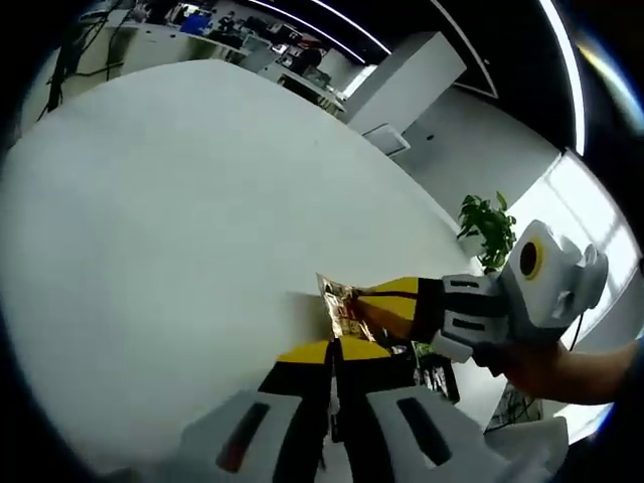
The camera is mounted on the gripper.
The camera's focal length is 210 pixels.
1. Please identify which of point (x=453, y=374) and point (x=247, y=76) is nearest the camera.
point (x=453, y=374)
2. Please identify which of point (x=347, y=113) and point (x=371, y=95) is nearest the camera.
point (x=371, y=95)
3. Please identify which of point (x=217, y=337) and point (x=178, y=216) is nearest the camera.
point (x=217, y=337)
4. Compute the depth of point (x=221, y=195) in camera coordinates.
0.162 m
